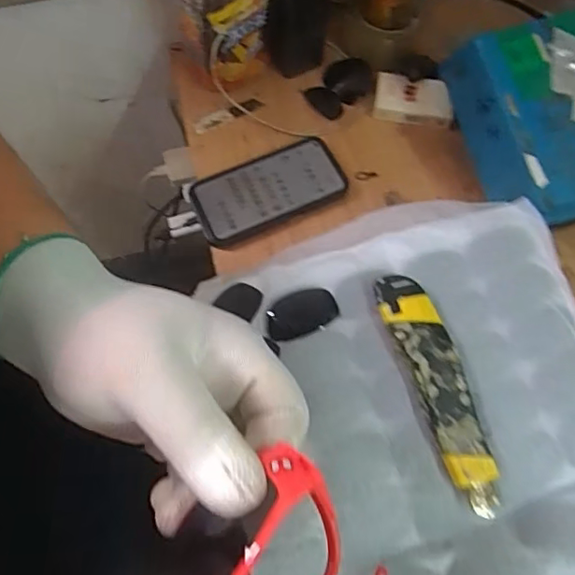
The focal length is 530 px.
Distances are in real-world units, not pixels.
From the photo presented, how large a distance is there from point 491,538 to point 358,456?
0.094 metres

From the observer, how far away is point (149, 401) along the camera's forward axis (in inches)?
7.73

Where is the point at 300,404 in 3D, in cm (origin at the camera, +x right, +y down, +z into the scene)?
(0.4, 4.5, 23.1)

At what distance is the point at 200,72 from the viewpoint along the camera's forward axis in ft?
1.964

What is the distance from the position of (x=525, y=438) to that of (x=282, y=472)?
25.8cm

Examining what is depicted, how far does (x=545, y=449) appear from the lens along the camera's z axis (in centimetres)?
39.5

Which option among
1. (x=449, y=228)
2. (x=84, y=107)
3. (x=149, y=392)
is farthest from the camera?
(x=84, y=107)

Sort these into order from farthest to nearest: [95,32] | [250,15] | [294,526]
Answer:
[95,32], [250,15], [294,526]

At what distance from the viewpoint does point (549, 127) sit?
48.4cm

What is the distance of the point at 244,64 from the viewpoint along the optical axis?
1.894 feet

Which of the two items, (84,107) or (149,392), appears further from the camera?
(84,107)

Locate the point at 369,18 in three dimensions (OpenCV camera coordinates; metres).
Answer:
(0.097, -0.323, 0.587)

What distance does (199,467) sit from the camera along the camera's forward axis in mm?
193

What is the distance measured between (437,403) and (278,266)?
152 millimetres

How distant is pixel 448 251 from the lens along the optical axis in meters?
0.433

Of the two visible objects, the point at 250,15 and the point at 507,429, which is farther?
the point at 250,15

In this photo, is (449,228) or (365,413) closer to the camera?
(365,413)

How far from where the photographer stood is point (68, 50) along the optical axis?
600 mm

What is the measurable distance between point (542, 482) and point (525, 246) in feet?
0.551

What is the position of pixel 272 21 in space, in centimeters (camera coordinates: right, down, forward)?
(-1.8, -29.6, 54.0)

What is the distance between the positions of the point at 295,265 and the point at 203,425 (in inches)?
9.77

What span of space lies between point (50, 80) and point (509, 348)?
617 millimetres

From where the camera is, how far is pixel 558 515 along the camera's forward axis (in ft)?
1.251
